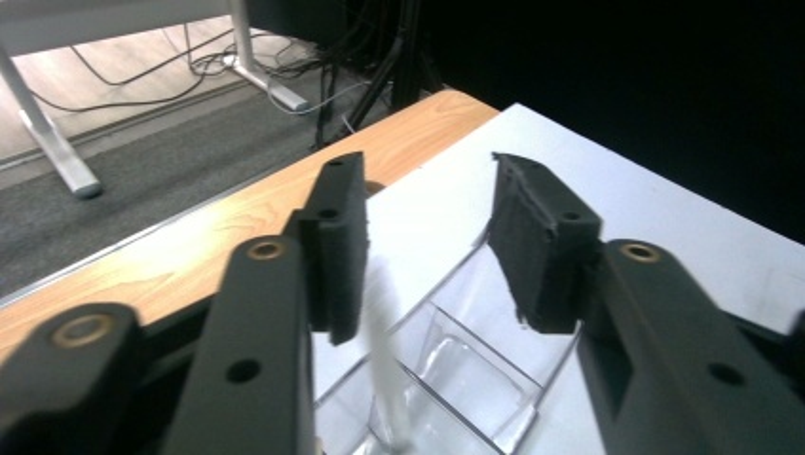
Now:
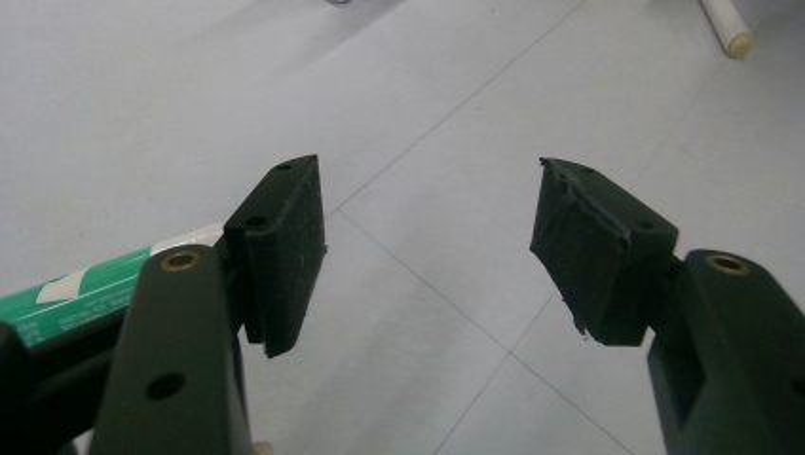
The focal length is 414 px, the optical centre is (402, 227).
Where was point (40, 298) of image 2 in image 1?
out of view
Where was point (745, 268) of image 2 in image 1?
on the gripper
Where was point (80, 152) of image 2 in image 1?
out of view
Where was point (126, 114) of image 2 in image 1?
out of view
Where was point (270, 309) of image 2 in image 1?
on the gripper
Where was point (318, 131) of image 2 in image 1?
out of view
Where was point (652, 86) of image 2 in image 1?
out of view
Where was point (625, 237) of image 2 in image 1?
on the gripper
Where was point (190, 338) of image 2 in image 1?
on the gripper
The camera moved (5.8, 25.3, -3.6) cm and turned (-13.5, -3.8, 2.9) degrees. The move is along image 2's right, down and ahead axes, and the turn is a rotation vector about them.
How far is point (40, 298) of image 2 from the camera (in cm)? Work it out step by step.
In image 1: out of view, so can't triangulate
Estimated depth: about 13.2 cm
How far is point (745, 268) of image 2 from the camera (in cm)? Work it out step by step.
In image 1: it moves with the camera, so can't triangulate
Estimated depth: about 7.3 cm
